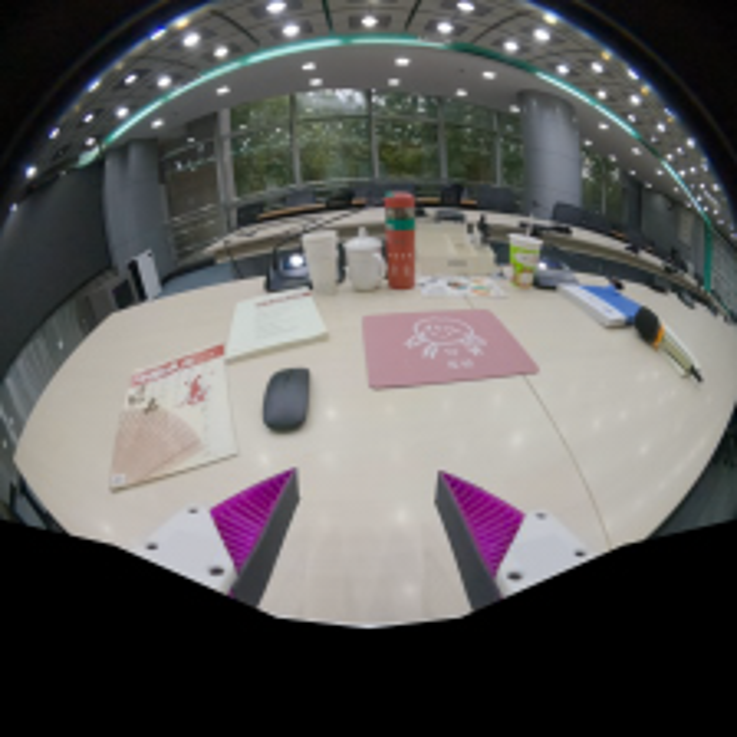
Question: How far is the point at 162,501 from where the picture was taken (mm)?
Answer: 234 mm

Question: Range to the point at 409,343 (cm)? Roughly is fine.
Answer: 46 cm

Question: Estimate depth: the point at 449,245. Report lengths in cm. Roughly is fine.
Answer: 74 cm

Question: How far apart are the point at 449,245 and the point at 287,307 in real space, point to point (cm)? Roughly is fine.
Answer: 48 cm

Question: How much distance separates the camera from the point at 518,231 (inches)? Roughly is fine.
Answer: 63 in

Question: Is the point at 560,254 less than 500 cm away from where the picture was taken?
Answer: Yep

